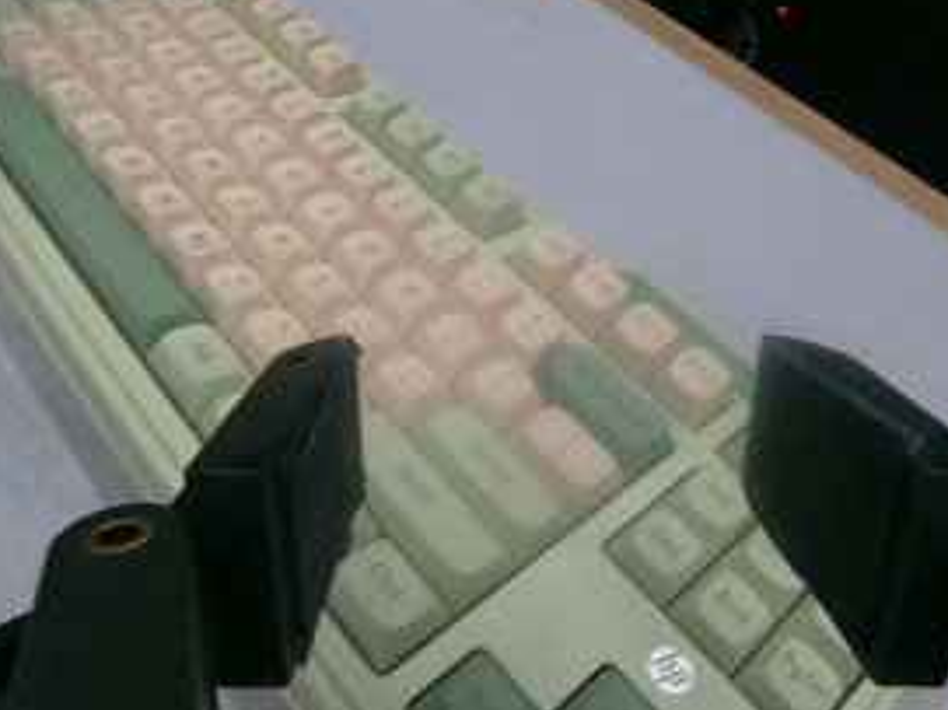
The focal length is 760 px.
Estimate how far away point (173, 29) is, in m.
0.27
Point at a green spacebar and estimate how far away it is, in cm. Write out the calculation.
Position in the image: (148, 306)
Opposite edges: (51, 226), (104, 186)
Apparent size = √((104 - 51)² + (226 - 186)²) = 66 px
Physical size ≈ 1.7 cm
Distance from the camera = focal length × physical size / apparent size = 760 × 1.7 / 66 = 19.6 cm
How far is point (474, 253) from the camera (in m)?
0.22
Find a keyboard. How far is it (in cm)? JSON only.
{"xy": [225, 204], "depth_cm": 21.2}
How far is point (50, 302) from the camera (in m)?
0.19
